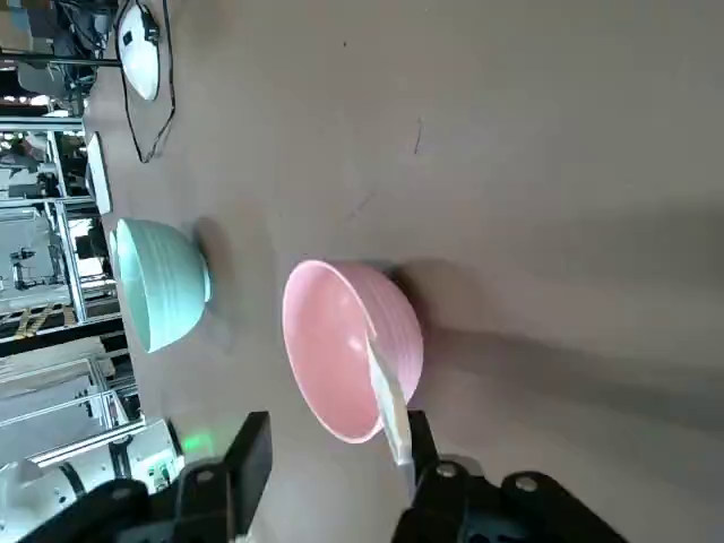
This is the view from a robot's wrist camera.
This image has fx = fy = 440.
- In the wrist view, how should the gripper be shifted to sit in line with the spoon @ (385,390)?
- 0.7 in right / 0.2 in up.
